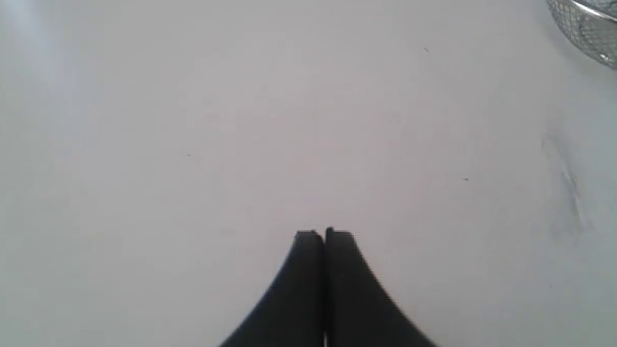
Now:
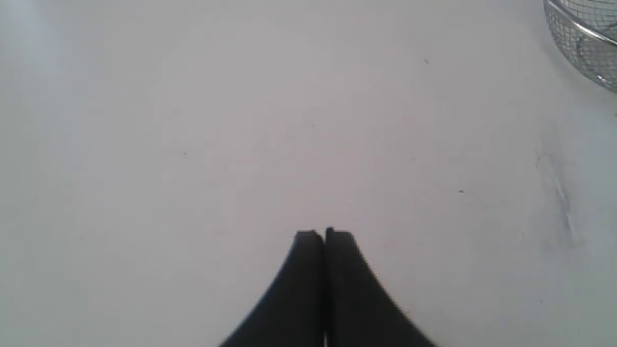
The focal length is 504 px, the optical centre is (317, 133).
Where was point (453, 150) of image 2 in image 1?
[455, 139]
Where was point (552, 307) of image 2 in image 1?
[563, 295]
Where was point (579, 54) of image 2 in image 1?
[581, 34]
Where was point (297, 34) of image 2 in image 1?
[292, 29]
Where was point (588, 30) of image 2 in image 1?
[589, 8]
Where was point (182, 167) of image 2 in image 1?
[181, 171]
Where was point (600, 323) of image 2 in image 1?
[612, 310]
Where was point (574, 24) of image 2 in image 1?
[574, 3]
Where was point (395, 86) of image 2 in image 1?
[394, 77]
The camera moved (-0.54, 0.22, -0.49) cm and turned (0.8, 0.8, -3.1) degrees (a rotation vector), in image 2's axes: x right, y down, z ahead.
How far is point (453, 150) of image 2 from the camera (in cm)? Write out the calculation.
Same point in image 1: (455, 139)
Lens distortion: small
Without the rotation = (455, 139) rotated by (-0.8, -0.8, 3.1) degrees = (447, 153)
Disparity in x = 447 - 453 = -6 px, too small to triangulate
Depth by eye ≈ 34.0 cm
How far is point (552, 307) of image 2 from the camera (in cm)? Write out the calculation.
Same point in image 1: (563, 295)
Lens distortion: small
Without the rotation = (563, 295) rotated by (-0.8, -0.8, 3.1) degrees = (546, 315)
Disparity in y = 315 - 307 = 8 px, too small to triangulate
Depth by eye ≈ 26.0 cm
